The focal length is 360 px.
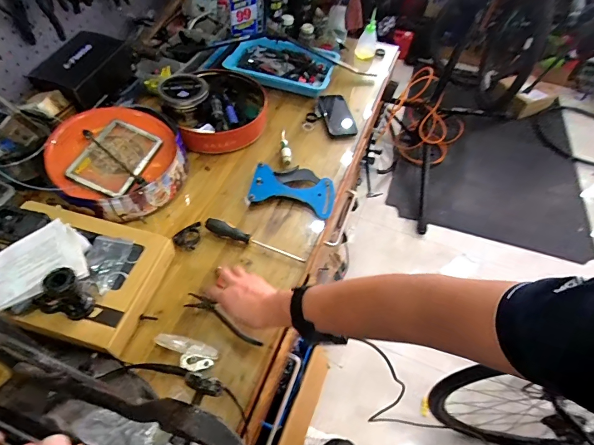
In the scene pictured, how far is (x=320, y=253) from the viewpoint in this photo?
4.012 ft

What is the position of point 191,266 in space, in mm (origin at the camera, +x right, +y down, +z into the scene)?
(-216, 91, 732)

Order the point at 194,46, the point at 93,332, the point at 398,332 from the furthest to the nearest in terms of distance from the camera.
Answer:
the point at 194,46 > the point at 93,332 > the point at 398,332

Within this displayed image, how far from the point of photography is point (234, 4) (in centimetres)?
112.4

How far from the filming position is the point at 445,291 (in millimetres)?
393

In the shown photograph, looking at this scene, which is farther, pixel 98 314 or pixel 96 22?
pixel 96 22

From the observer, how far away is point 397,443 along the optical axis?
126.1 cm

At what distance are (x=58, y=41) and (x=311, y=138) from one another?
0.66 m

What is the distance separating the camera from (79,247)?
0.61 m

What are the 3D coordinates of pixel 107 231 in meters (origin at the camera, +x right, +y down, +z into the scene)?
(-0.363, 0.017, 0.677)

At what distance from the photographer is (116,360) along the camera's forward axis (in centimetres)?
57.6

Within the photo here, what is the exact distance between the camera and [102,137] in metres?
0.78

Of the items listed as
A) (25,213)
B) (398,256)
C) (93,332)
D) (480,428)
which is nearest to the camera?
(93,332)

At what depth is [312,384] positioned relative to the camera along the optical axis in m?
1.32

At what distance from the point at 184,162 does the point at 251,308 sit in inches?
16.77

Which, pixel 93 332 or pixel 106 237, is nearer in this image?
pixel 93 332

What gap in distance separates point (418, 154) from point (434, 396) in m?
1.44

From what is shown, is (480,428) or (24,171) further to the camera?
(480,428)

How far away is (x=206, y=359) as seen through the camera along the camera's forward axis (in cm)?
60.3

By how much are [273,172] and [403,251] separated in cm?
124.2

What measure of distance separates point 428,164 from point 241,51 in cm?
147.3

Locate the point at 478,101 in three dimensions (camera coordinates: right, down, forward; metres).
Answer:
(1.195, -0.797, 2.466)

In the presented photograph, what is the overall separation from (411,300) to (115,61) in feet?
3.15
